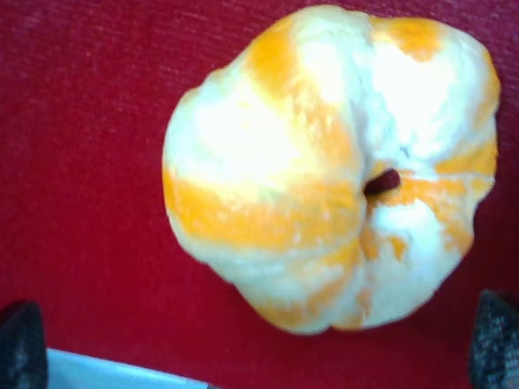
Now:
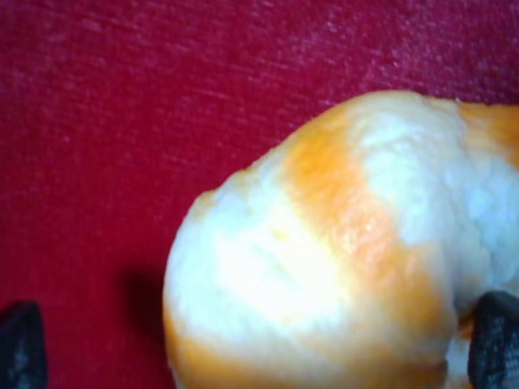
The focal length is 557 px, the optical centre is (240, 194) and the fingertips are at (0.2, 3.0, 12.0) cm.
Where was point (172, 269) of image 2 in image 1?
[169, 136]
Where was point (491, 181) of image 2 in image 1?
[387, 61]
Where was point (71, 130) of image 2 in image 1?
[91, 47]
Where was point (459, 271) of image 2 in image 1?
[364, 123]
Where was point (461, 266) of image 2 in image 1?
[365, 120]
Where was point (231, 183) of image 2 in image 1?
[210, 77]
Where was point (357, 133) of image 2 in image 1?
[295, 30]
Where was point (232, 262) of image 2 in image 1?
[211, 125]
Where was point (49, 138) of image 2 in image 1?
[74, 54]
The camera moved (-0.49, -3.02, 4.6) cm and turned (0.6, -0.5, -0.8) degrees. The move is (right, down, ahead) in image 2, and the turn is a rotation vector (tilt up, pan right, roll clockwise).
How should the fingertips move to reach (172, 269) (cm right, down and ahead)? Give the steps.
Same point in image 1: (169, 136)
Lens distortion: small
With the camera's turn undone = (169, 136) rotated by (-0.6, 0.5, 0.8) degrees = (175, 141)
Parallax in y = 141 − 269 = -128 px
Pixels from centre = 141 − 194 = -53 px
Depth = (focal length × move down − pixels from centre × move ahead) / parallax = (557 × (-3.02) − (-53) × 4.6) / (-128) = (-1682.14 − (-243.8)) / (-128) = -1438.34 / (-128) = 11.2 cm
Right of the camera = (x − centre x) × depth / focal length = (172 − 240) × 11.2 / 557 = -1.4 cm
Down from the camera = (y − centre y) × depth / focal length = (269 − 194) × 11.2 / 557 = 1.5 cm
From the fingertips = (right, down, depth) − fingertips = (-1.4, 1.5, 11.2) − (0.2, 3.0, 12.0) = (-1.6, -1.5, -0.8) cm
Between the fingers? maybe
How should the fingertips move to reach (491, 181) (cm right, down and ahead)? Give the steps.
Same point in image 1: (387, 61)
Lens distortion: small
With the camera's turn undone = (387, 61) rotated by (-0.6, 0.5, 0.8) degrees = (394, 69)
Parallax in y = 69 − 181 = -112 px
Pixels from centre = 69 − 194 = -125 px
Depth = (focal length × move down − pixels from centre × move ahead) / parallax = (557 × (-3.02) − (-125) × 4.6) / (-112) = (-1682.14 − (-575)) / (-112) = -1107.14 / (-112) = 9.9 cm
Right of the camera = (x − centre x) × depth / focal length = (491 − 240) × 9.9 / 557 = 4.5 cm
Down from the camera = (y − centre y) × depth / focal length = (181 − 194) × 9.9 / 557 = -0.2 cm
From the fingertips = (right, down, depth) − fingertips = (4.5, -0.2, 9.9) − (0.2, 3.0, 12.0) = (4.3, -3.2, -2.1) cm
Between the fingers? no
